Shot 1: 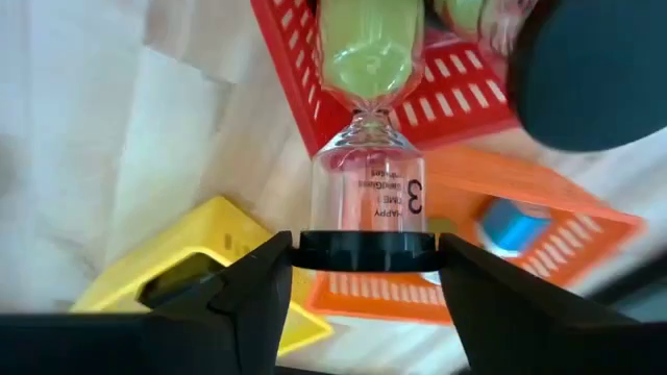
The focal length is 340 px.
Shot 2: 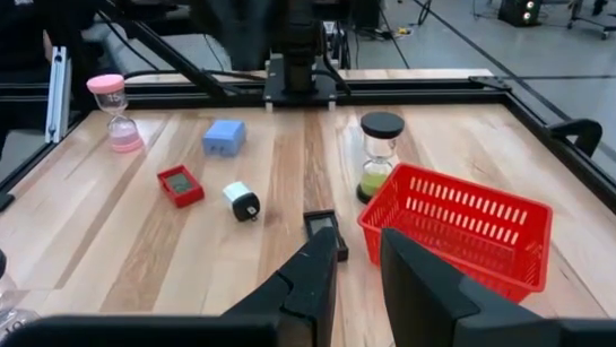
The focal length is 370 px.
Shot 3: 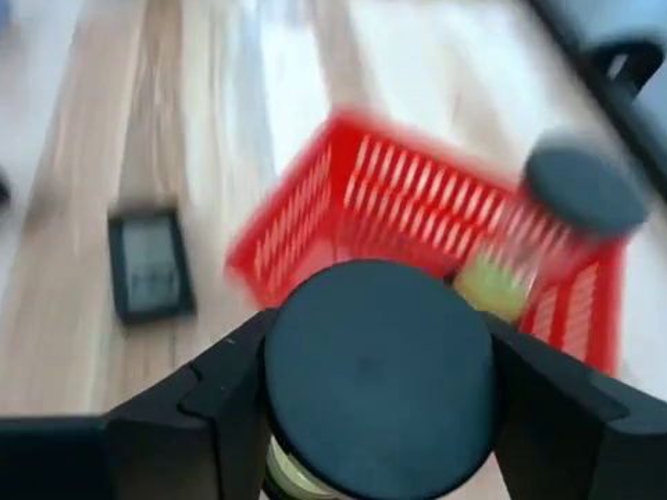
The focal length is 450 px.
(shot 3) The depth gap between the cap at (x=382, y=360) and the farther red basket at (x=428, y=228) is 17 centimetres.
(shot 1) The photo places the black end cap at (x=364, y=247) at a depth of 8 centimetres.
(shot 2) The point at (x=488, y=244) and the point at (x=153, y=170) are 42 centimetres apart.
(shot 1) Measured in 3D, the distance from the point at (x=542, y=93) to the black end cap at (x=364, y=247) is 5 centimetres.
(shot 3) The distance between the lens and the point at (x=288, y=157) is 29 centimetres.
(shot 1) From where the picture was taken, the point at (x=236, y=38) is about 15 centimetres away.
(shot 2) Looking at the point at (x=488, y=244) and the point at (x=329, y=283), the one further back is the point at (x=488, y=244).
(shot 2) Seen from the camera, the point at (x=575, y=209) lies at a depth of 41 centimetres.
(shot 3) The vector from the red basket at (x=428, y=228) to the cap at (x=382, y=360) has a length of 18 centimetres.
